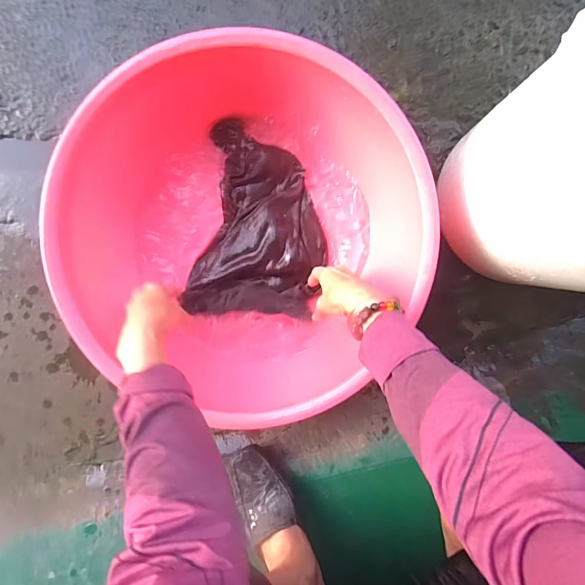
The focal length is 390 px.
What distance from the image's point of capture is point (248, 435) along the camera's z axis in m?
0.616

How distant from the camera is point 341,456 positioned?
60.0 cm

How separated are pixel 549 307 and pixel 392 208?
1.059ft

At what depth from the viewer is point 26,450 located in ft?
2.062

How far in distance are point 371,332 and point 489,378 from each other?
1.036ft

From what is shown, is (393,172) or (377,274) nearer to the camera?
(393,172)

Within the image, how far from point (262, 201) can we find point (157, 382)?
1.070 feet

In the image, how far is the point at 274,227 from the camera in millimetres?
592

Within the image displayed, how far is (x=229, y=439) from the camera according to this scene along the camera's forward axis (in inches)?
24.24

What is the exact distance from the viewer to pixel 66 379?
0.625m

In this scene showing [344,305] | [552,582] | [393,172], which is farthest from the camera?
[393,172]

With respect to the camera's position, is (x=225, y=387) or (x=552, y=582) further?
(x=225, y=387)

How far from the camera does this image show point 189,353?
1.971 ft

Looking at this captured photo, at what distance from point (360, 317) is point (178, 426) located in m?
0.208

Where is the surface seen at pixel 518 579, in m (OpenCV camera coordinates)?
(0.136, 0.173, 0.235)

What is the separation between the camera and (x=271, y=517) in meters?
0.543

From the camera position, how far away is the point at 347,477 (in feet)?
1.945

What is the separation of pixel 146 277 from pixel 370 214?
35.8 cm

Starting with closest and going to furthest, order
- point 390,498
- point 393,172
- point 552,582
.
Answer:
point 552,582, point 393,172, point 390,498

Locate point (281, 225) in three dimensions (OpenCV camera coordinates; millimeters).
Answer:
(-16, -103, 595)

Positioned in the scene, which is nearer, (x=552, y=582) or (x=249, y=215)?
(x=552, y=582)

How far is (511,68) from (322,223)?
391mm

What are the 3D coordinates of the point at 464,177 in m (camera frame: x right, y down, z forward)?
(0.225, -0.150, 0.508)
